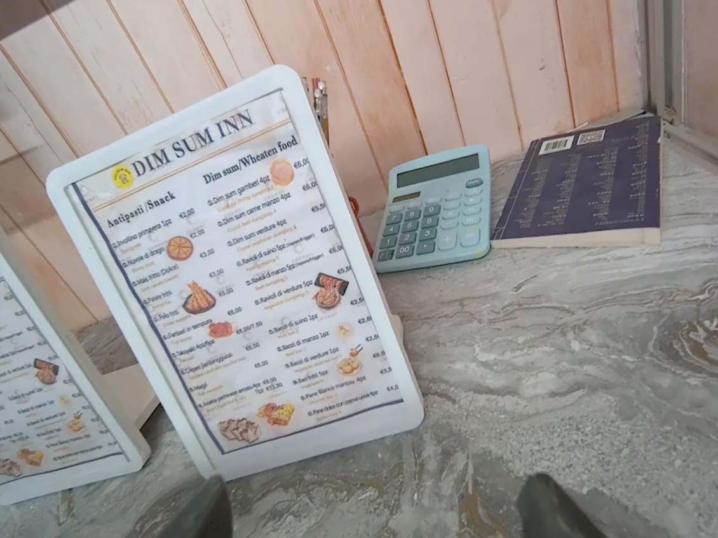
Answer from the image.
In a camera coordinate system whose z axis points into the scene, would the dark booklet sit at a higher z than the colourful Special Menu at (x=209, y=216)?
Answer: Yes.
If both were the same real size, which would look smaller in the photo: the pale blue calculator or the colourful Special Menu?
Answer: The pale blue calculator.
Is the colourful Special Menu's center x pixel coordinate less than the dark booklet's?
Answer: Yes.
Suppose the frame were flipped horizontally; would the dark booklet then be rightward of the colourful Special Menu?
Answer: No.
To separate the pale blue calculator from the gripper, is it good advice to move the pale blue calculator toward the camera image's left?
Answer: No.
